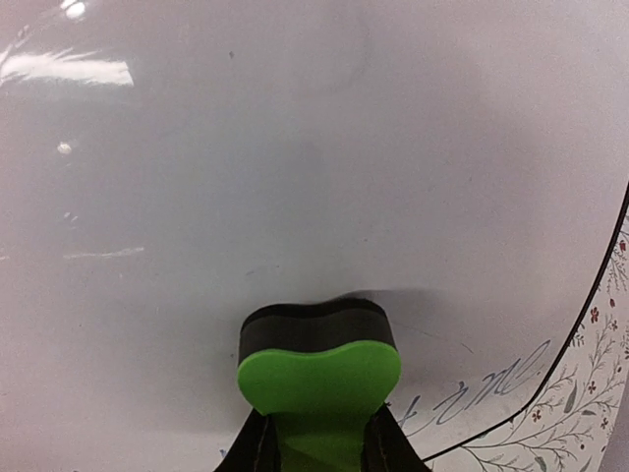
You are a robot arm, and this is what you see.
Operator: Give me the depth of point column 416, row 192.
Robot: 0.075 metres
Operator: Give me the depth of the eraser seen at column 318, row 371.
Robot: 0.070 metres
Operator: Give me the depth of point column 295, row 214.
Robot: 0.070 metres
Operator: Give me the depth of point column 503, row 413.
Robot: 0.182 metres
